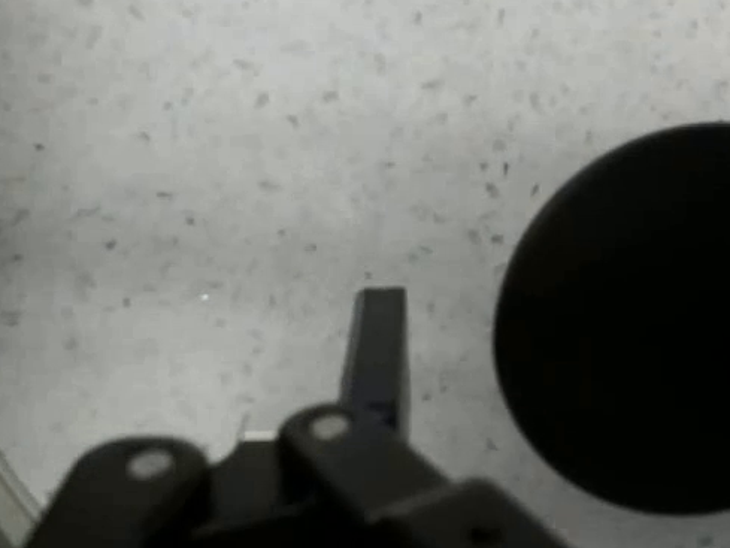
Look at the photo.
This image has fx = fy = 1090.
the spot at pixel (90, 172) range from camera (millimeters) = 204
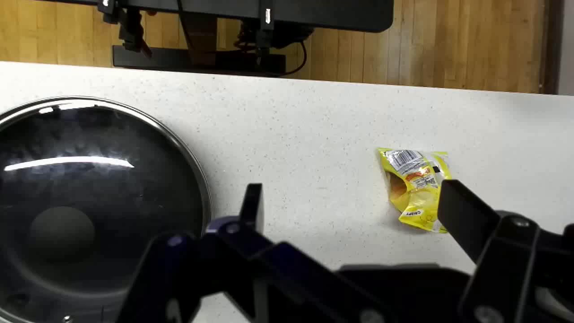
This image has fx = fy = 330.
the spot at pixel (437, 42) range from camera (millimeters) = 1529
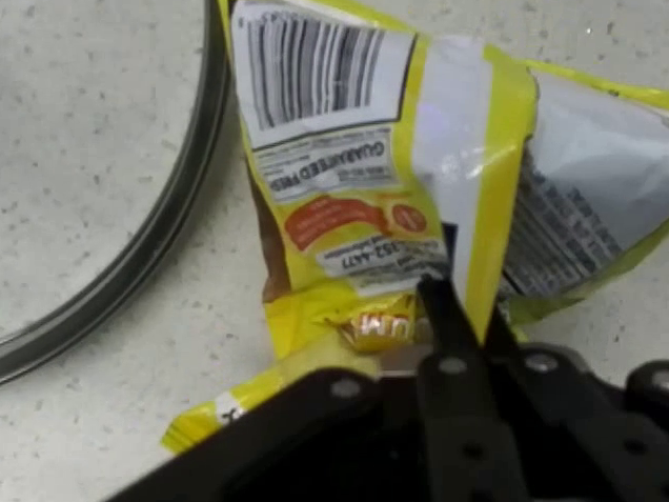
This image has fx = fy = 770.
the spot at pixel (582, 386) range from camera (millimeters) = 119
